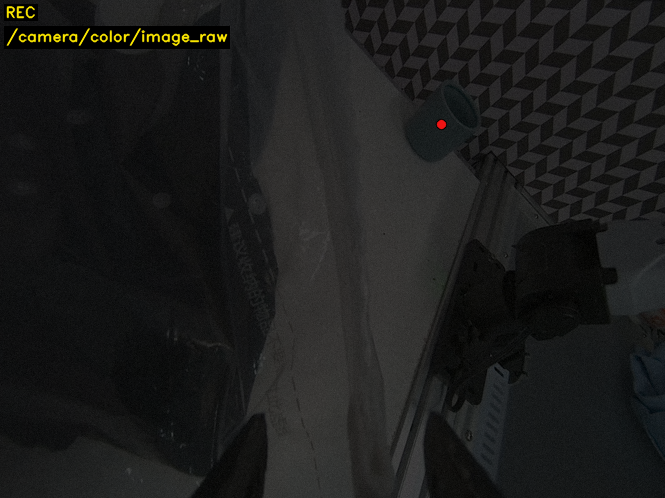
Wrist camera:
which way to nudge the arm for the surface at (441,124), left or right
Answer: Right, that's it.
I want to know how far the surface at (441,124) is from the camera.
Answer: The surface at (441,124) sits about 0.395 m away.
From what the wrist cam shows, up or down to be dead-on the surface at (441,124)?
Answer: The answer is up.
